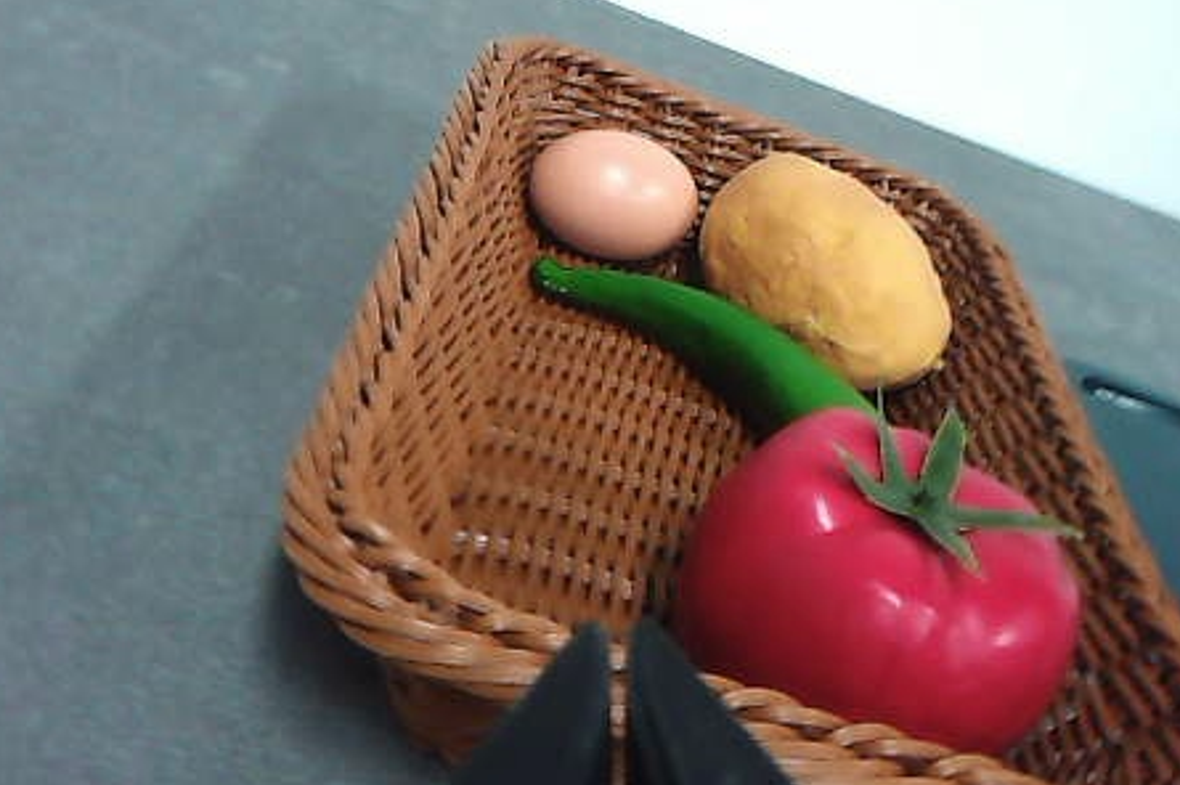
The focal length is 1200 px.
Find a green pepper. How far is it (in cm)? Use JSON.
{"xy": [711, 335], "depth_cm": 36.5}
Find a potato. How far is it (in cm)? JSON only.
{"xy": [826, 269], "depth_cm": 37.1}
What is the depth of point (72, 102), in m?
0.39
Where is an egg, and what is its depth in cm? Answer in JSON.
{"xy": [613, 194], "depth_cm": 39.4}
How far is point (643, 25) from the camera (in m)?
0.69
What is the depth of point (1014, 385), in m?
0.36
